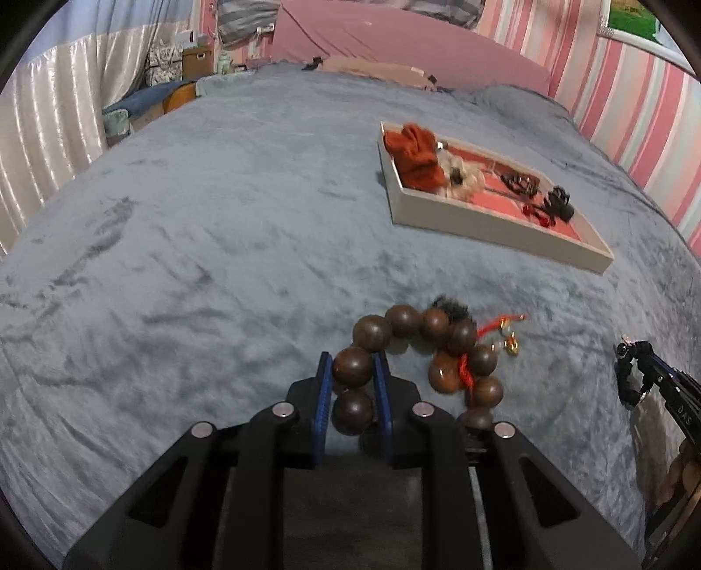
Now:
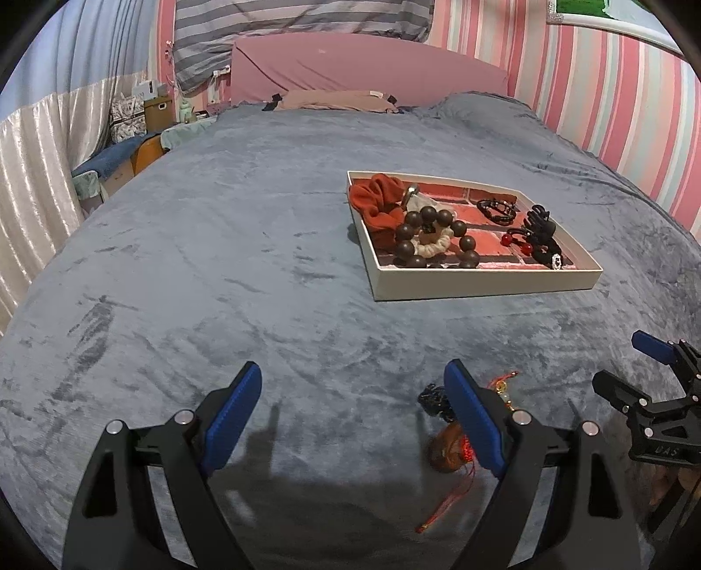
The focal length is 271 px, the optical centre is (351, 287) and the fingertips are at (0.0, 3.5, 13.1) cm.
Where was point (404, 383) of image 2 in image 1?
[412, 295]
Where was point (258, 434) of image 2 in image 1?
[257, 317]
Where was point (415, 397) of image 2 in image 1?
[421, 311]
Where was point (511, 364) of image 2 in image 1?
[518, 305]
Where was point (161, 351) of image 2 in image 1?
[175, 240]
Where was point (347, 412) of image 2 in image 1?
[351, 309]
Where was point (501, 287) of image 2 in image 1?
[515, 240]
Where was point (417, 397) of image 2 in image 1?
[423, 311]
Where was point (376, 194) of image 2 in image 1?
[409, 140]
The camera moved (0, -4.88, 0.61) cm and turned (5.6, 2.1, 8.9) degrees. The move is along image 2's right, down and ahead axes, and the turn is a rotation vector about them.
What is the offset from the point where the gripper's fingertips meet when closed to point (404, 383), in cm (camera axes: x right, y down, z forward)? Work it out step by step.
Match in image 1: (412, 295)
Lens distortion: too large to triangulate
Depth ≈ 17.5 cm
Right of the camera ≈ 3.6 cm
Down from the camera ≈ 6.6 cm
From the fingertips = (right, down, depth) - fingertips = (3.6, 6.6, 17.5) - (0.0, 3.5, 13.1) = (3.6, 3.1, 4.4) cm
Between the fingers? no
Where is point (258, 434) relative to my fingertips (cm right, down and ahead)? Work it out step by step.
Match in image 1: (257, 317)
Lens distortion: too large to triangulate
Depth ≈ 14.1 cm
Right of the camera ≈ -5.7 cm
Down from the camera ≈ 9.0 cm
From the fingertips = (right, down, depth) - fingertips = (-5.7, 9.0, 14.1) - (0.0, 3.5, 13.1) = (-5.7, 5.5, 1.0) cm
Between the fingers? no
